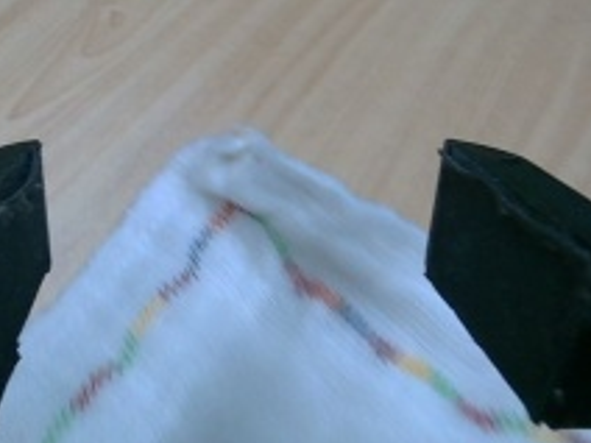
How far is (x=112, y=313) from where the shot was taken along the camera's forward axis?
17.4 cm

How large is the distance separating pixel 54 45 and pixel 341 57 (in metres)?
0.113

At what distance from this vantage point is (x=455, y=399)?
17.8 cm

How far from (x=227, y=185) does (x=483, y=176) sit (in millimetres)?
119

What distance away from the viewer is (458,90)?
0.241m

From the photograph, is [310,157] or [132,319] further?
[310,157]

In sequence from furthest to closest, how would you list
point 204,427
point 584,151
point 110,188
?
point 584,151, point 110,188, point 204,427

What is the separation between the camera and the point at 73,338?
16.8 centimetres

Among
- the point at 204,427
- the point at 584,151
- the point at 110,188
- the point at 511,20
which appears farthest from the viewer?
the point at 511,20

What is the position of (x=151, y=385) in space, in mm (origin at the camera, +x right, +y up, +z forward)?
(-40, -46, 165)

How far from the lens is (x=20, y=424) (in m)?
0.154

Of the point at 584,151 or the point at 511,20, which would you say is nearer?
the point at 584,151

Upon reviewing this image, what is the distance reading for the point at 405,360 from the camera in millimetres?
182

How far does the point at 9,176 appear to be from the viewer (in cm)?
8.4

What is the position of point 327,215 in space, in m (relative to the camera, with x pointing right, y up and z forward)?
(0.010, 0.002, 0.203)

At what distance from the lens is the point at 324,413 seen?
0.170 metres

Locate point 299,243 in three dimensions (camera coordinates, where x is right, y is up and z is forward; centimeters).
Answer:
(0.1, -0.7, 19.6)

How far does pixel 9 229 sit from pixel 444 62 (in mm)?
204

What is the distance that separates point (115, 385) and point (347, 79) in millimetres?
142

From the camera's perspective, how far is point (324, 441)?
166mm

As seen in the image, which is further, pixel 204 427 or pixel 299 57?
pixel 299 57

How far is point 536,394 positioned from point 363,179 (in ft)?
0.429
